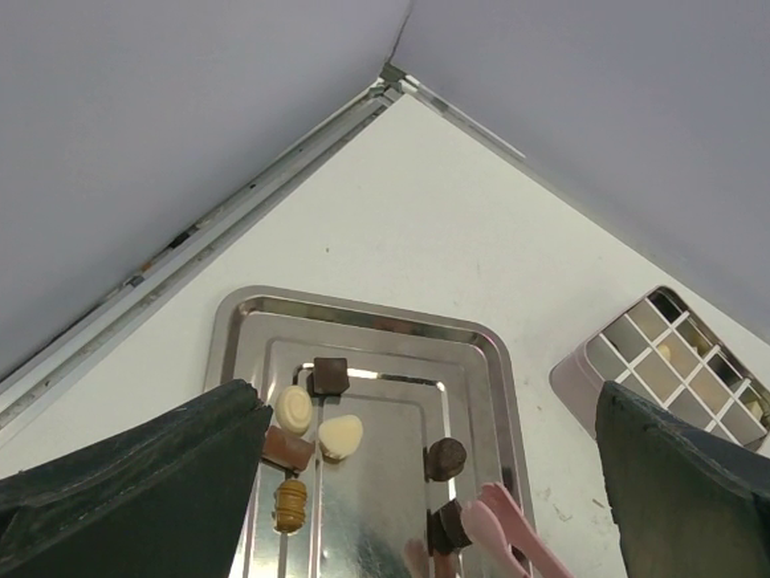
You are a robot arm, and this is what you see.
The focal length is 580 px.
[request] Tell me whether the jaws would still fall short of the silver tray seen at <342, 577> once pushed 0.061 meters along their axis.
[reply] no
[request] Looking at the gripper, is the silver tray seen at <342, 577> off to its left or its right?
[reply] left
